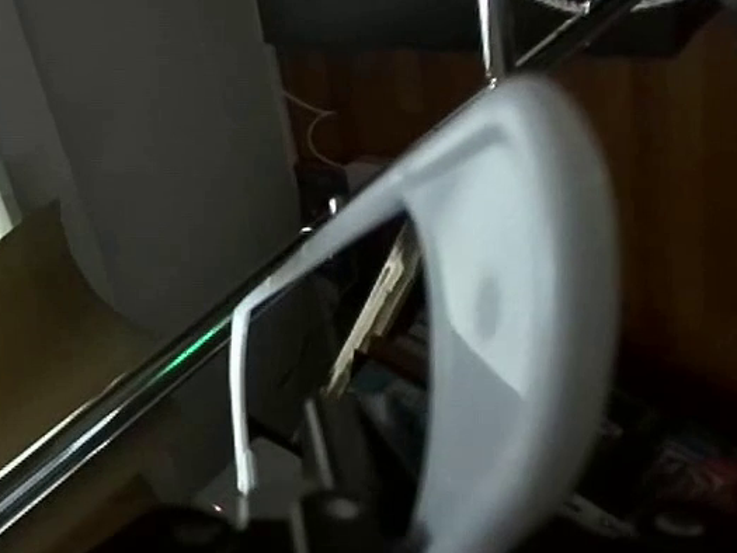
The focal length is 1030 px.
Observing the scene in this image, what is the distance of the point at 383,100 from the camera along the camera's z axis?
203.3 centimetres

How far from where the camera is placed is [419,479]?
0.140m

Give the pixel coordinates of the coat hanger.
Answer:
(515,291)

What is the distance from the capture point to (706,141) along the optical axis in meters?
1.853

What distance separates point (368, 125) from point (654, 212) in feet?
1.790

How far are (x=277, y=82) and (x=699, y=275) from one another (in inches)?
34.81

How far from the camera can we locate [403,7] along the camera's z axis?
1.296 m

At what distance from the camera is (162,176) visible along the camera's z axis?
6.390 feet

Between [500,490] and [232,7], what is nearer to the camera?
[500,490]

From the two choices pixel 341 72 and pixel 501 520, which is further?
pixel 341 72

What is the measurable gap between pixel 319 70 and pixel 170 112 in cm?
32.5

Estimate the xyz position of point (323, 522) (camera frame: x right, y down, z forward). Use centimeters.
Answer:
(-0.5, 3.0, 12.3)

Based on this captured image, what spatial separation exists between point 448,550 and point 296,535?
0.70 inches

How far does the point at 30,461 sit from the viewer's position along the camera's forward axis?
0.496 meters

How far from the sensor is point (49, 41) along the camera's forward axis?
166.4cm

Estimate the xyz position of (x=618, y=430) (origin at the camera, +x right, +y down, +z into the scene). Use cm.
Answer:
(46.5, 29.7, 207.8)

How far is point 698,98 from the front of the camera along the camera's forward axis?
182.5cm

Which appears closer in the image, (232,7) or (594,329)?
(594,329)
